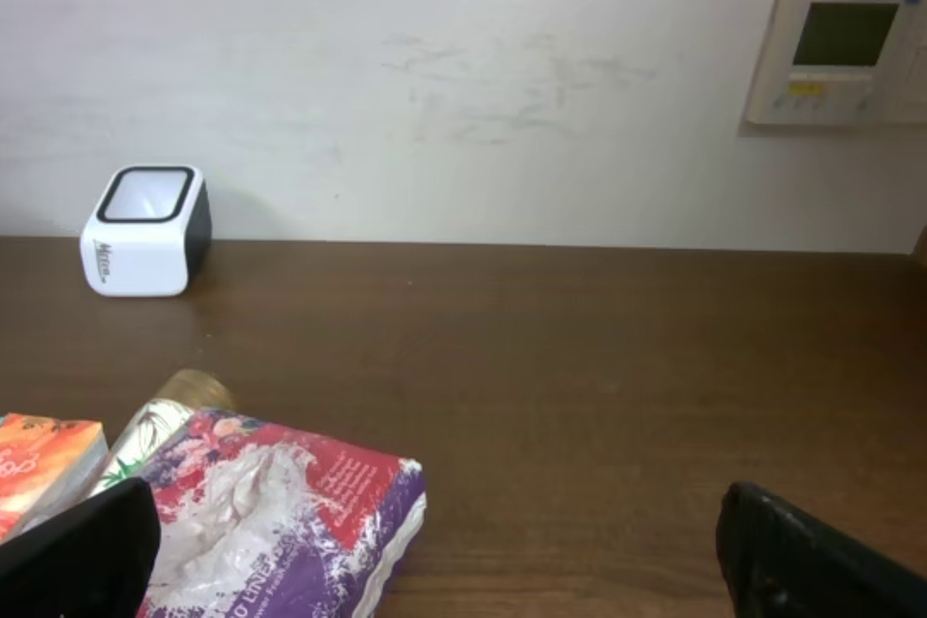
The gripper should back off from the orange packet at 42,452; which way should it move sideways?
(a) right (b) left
(a)
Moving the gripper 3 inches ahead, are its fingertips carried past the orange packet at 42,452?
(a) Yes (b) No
(b)
